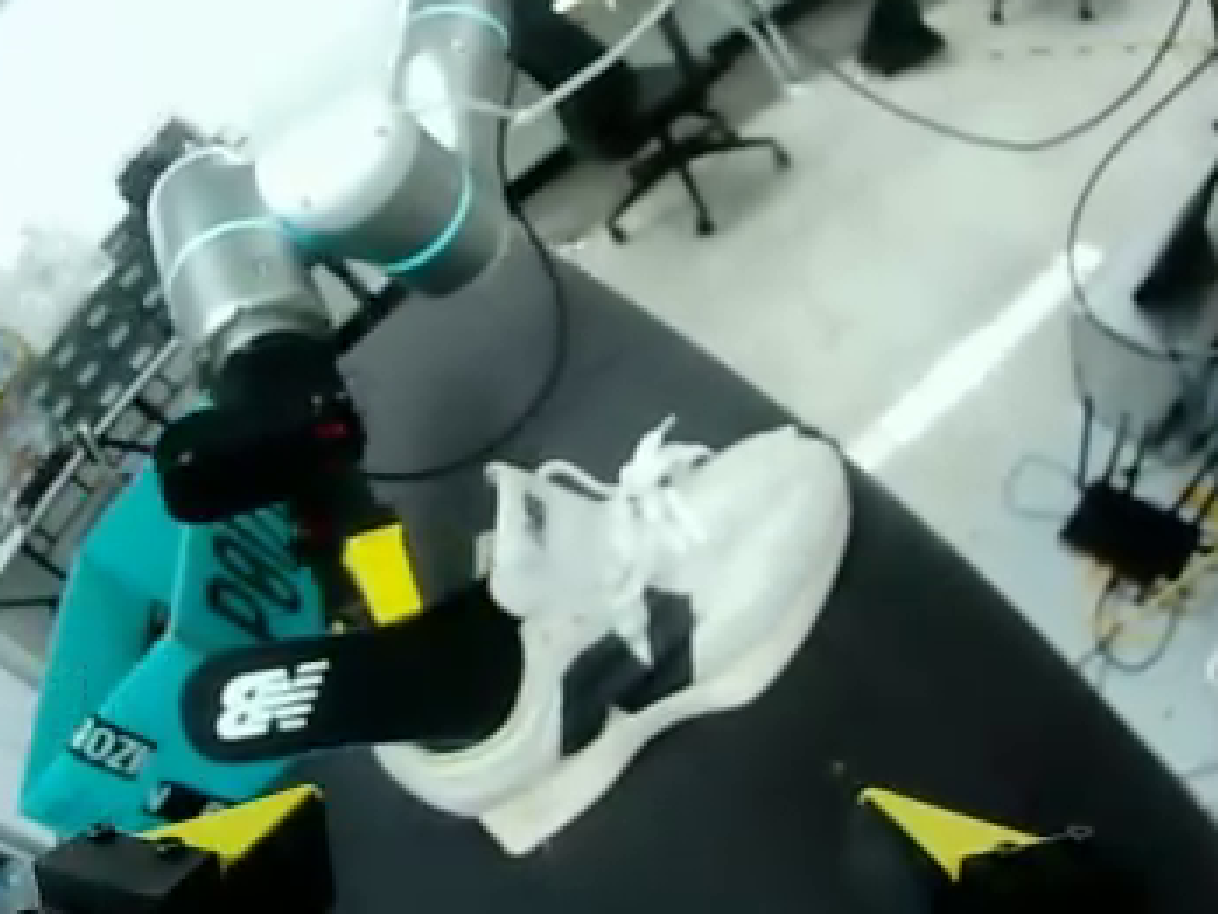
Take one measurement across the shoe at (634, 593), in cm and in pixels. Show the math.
Actual size ~ 24.1 cm
Edges: (532, 849), (694, 446)
Size in pixels = sqrt((694 - 532)**2 + (849 - 446)**2) = 434 px
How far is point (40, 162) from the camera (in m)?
2.20
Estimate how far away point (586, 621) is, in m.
0.34
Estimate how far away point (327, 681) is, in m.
0.33
